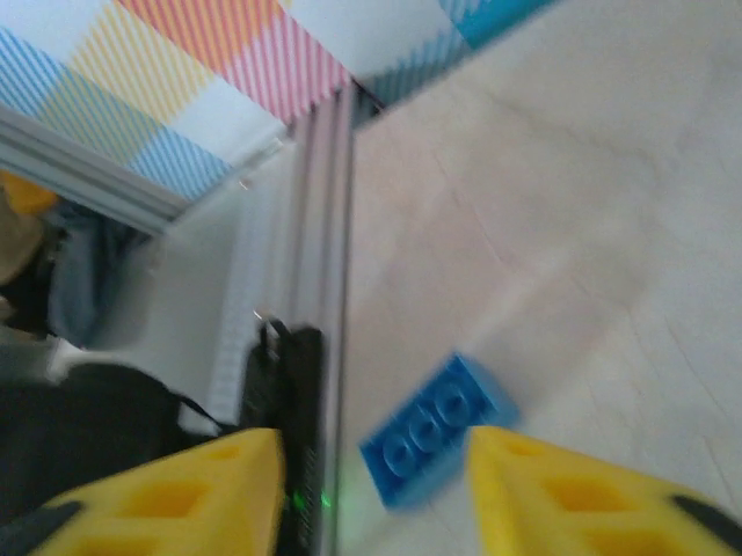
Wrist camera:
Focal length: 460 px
Taken left-right from the claw, the brick located at (446, 423) is located 3.0 cm right.
The forward offset of the brick located at (446, 423) from the gripper's fingertips along the gripper's pointing direction is 6.9 cm.
